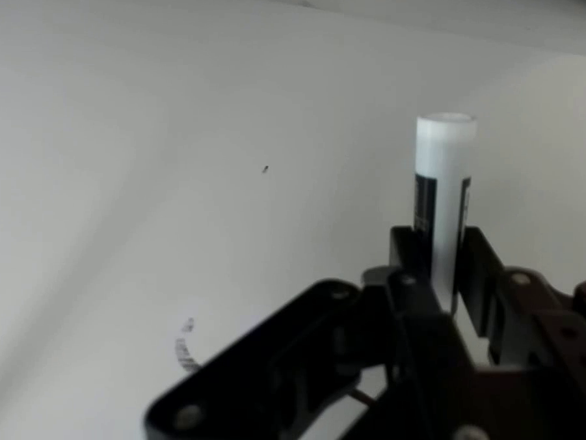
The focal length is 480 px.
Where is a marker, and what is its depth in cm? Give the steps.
Pixel: (444, 147)
Edge pixels: (413, 206), (466, 212)
Apparent size = √((466 - 413)² + (212 - 206)²) = 53 px
Real size ≈ 1.7 cm
Distance = focal length × real size / apparent size = 480 × 1.7 / 53 = 15.4 cm
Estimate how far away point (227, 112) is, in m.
0.332
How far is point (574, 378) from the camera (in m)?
0.084
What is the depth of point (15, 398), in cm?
18.6
